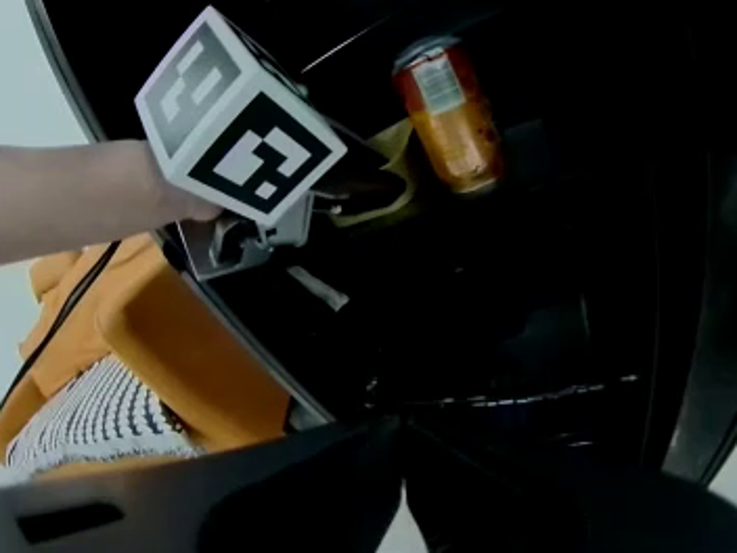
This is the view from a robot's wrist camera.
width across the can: 6cm.
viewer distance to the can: 22cm.
